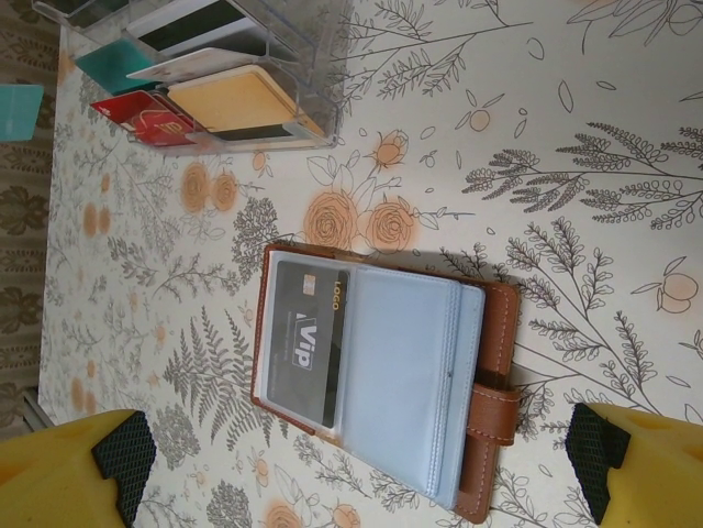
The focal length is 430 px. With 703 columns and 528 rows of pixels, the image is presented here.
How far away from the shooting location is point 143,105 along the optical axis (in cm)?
27.6

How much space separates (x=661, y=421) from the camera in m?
0.079

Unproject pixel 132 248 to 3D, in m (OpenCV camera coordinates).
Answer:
(-0.209, -0.015, 0.401)

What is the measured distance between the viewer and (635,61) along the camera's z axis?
0.150m

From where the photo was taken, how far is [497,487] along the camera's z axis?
0.593ft

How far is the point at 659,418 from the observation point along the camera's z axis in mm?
80

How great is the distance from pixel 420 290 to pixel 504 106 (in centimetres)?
8.6

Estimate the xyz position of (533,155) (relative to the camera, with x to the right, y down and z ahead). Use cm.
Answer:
(7.2, -4.3, 17.2)

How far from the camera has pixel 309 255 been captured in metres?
0.244

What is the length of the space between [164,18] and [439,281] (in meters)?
0.190

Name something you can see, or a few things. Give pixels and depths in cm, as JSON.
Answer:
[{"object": "black VIP card", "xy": [305, 358], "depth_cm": 24.2}, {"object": "card holder", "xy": [385, 385], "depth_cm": 20.3}]

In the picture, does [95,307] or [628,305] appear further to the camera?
[95,307]

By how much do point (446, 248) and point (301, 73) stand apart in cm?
11.5

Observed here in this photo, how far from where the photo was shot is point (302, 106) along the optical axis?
217 mm

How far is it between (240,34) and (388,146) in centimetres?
8.8

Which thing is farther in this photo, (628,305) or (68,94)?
(68,94)

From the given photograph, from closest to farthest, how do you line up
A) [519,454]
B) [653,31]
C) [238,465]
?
[653,31] → [519,454] → [238,465]

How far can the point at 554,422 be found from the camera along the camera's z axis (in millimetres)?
167
